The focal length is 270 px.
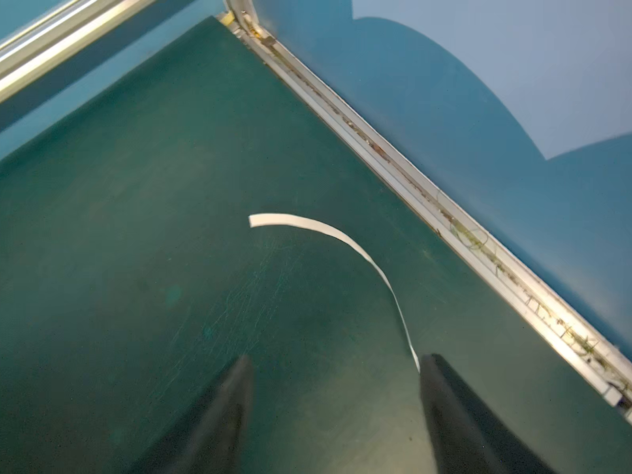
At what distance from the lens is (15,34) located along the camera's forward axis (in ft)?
1.001

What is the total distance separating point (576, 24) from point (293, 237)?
0.796 feet

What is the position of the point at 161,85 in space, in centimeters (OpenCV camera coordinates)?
(-21.5, -19.8, 37.5)

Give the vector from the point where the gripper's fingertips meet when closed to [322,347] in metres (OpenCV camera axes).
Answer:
(0.002, 0.048, 0.154)

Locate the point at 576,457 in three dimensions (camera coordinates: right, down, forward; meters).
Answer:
(0.208, 0.164, 0.209)

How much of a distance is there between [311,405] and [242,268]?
0.451 feet

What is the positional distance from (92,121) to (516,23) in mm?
479

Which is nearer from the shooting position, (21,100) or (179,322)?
(179,322)

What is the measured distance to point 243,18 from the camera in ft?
1.322

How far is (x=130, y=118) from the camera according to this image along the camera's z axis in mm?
365

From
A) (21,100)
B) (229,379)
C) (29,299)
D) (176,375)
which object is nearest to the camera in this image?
(229,379)

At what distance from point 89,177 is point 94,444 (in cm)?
27.3

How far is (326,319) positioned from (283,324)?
0.042 m

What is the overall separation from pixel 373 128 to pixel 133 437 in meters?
0.381

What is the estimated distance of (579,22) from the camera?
0.114m

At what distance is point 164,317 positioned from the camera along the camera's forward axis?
0.923 ft

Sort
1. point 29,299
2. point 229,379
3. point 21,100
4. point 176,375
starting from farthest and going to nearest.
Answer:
1. point 21,100
2. point 29,299
3. point 176,375
4. point 229,379

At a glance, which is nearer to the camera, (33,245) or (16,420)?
(16,420)

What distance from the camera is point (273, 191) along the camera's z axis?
0.304 meters

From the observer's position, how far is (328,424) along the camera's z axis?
0.234 meters

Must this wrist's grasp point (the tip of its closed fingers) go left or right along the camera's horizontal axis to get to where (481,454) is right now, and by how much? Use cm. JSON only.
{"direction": "right", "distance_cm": 3.0}

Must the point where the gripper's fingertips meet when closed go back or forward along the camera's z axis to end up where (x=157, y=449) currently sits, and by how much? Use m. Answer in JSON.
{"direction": "back", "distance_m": 0.032}

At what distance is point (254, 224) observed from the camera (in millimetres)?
296

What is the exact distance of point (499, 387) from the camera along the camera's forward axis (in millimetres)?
228

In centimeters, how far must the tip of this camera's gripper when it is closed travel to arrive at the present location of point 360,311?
16.4

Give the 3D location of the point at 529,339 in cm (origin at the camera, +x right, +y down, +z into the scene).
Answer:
(19.4, 8.7, 23.5)
